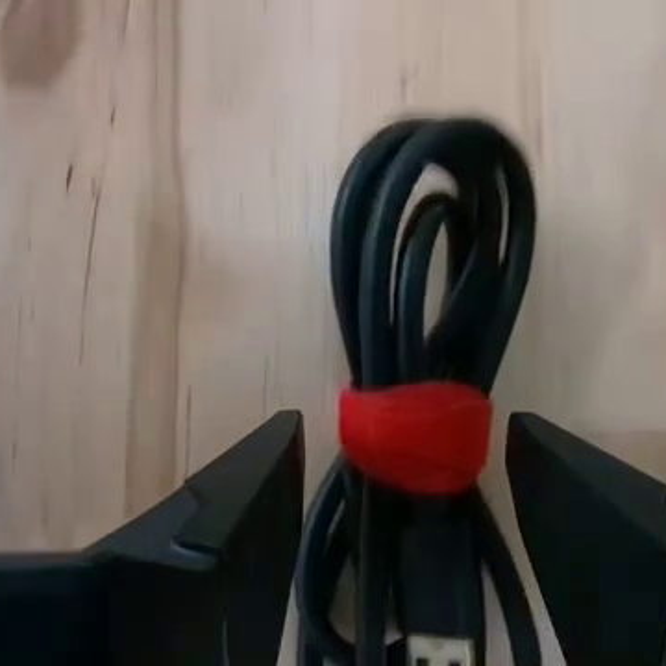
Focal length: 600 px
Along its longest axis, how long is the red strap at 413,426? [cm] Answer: 2.4
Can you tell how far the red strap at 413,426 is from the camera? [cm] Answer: 9.2
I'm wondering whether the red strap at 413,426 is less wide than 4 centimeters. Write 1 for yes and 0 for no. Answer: 1
